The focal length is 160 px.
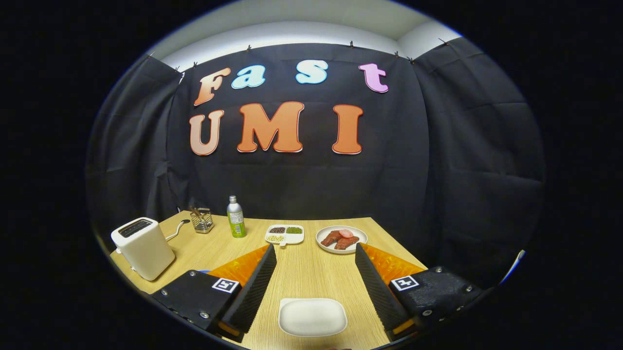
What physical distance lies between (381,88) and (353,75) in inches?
7.57

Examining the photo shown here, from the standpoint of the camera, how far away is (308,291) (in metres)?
0.32

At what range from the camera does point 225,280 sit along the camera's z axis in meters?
0.07

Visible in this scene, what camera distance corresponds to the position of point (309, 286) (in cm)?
34.1

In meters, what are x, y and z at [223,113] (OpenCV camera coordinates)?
(-0.566, -0.474, 0.768)

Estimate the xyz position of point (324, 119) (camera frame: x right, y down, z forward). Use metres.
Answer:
(0.044, -0.375, 0.777)

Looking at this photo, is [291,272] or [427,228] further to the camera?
[427,228]

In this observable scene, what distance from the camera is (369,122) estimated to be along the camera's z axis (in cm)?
78.2

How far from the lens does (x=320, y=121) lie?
2.558 feet

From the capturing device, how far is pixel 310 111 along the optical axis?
76.8cm

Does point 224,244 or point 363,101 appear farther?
point 363,101

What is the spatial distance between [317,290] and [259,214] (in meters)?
0.66

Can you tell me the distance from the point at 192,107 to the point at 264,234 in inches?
43.63

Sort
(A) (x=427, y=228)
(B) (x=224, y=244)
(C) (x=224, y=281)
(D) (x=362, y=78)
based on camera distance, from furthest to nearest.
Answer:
(A) (x=427, y=228)
(D) (x=362, y=78)
(B) (x=224, y=244)
(C) (x=224, y=281)

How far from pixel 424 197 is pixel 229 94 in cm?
143.2

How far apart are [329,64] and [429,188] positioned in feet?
3.51

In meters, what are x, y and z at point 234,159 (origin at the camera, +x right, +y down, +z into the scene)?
(-0.469, -0.145, 0.825)

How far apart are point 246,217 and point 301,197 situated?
38.1 cm

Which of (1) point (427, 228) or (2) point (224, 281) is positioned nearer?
(2) point (224, 281)

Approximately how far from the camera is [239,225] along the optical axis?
572 millimetres

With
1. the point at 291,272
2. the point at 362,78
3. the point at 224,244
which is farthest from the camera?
the point at 362,78

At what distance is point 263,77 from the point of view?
0.73m

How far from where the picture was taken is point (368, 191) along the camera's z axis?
0.86 metres
